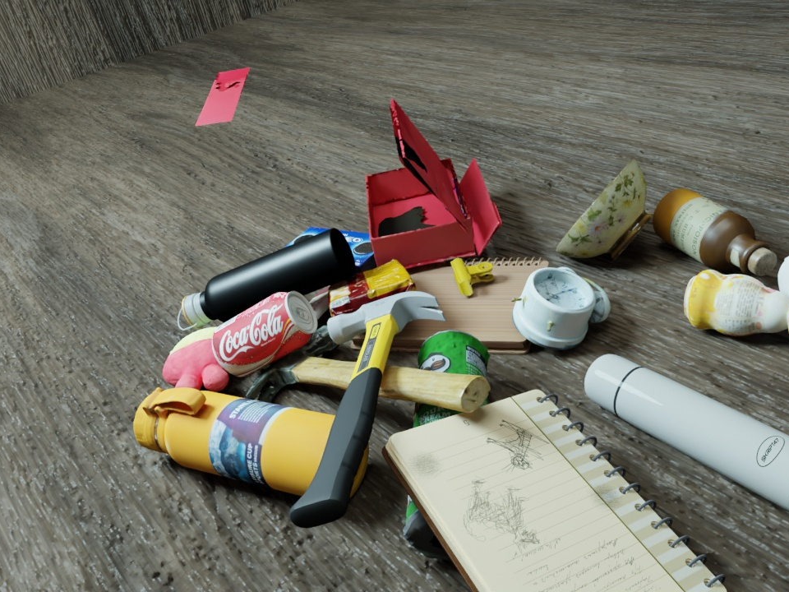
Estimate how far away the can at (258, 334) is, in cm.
82.3
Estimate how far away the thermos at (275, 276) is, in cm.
90.3
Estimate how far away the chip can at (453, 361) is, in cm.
66.9
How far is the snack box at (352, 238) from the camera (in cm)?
104.4
